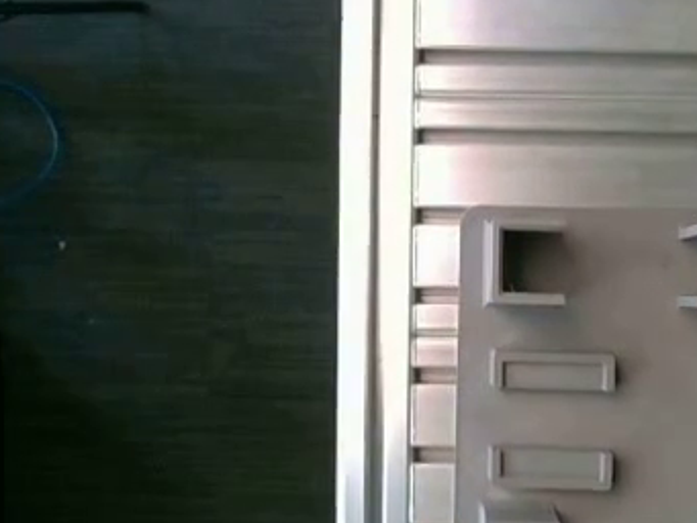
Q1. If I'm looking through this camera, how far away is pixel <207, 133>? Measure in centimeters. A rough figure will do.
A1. The depth is 131 centimeters.

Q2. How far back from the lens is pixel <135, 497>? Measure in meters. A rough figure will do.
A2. Somewhere near 1.31 meters.

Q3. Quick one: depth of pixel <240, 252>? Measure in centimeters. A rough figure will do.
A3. It's roughly 130 centimeters from the lens.

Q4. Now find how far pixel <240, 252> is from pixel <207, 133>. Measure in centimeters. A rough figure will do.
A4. About 19 centimeters, straight-line.

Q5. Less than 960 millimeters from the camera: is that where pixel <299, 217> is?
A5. Nope.

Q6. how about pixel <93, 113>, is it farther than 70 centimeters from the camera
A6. Yep.

